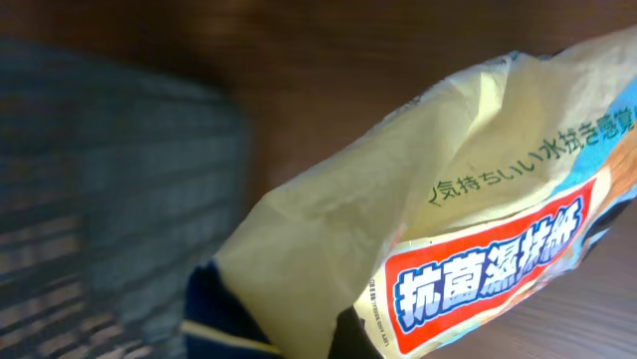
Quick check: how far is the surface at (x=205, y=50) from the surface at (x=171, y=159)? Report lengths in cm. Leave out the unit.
15.1
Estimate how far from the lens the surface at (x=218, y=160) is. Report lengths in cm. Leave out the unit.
31.2
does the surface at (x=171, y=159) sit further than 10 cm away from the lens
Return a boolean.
true
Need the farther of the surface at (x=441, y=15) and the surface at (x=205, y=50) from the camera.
surface at (x=205, y=50)
